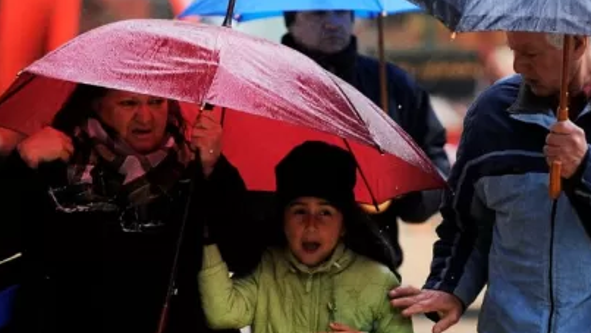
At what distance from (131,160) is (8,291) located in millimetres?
418

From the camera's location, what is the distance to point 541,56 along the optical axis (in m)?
7.17

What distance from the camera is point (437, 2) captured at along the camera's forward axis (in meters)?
6.74

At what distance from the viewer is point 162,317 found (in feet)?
23.9

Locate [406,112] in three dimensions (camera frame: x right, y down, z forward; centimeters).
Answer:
(35, -17, 1024)

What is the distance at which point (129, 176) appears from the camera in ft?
24.6

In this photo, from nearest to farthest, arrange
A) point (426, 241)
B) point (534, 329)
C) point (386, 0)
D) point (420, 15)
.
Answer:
point (534, 329), point (386, 0), point (426, 241), point (420, 15)

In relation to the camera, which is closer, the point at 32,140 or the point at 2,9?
the point at 32,140

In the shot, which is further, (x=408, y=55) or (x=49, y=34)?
(x=408, y=55)

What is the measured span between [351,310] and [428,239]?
20.2 metres

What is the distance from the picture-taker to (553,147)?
22.4 ft

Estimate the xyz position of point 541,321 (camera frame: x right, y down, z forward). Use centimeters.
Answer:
(54, 34, 713)

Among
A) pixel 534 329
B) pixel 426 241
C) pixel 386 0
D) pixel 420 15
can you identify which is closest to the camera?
pixel 534 329

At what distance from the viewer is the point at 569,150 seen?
679 centimetres

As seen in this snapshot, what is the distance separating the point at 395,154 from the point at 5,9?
2078 cm

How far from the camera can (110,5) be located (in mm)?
27352

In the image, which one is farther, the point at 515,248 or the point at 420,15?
the point at 420,15

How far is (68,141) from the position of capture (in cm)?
752

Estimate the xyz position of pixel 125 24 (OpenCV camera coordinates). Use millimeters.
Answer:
(-391, -327, 7546)

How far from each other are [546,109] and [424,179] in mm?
720

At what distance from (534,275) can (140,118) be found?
3.41ft

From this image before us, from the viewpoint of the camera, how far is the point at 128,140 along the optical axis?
7621 millimetres

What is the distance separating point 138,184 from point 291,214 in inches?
15.0
